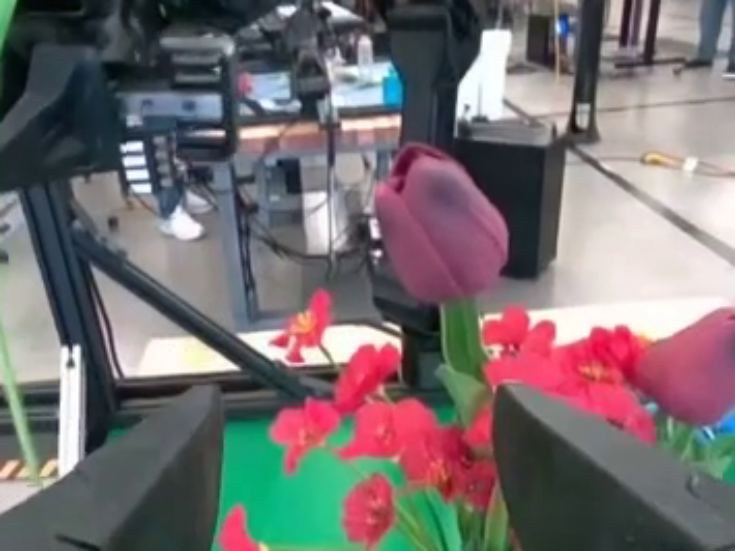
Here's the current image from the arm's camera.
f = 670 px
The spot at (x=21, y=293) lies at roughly 116.2in from the camera.
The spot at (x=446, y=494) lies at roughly 9.6in from the camera.
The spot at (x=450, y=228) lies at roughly 7.1in from the camera.
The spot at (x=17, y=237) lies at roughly 134.6in from the camera.
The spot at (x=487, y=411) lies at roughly 8.5in from the camera.
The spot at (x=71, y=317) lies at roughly 25.6in from the camera.
